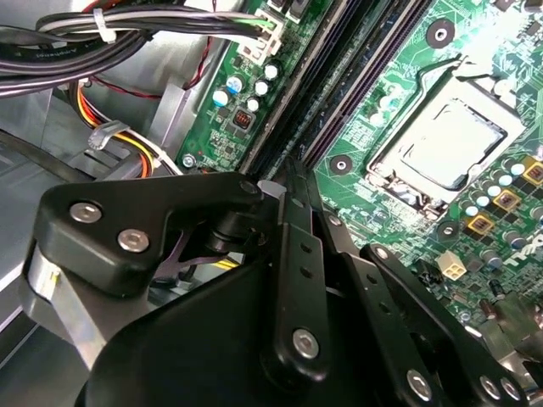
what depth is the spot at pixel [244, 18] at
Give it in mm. Looks like 125 mm.
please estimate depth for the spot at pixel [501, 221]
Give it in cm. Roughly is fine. 19 cm or so.
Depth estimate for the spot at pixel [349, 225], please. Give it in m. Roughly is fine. It's roughly 0.20 m from the lens.
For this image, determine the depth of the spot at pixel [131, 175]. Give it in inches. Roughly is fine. That's 7 in.
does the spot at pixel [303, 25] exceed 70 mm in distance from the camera yep
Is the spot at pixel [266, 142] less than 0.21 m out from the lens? yep
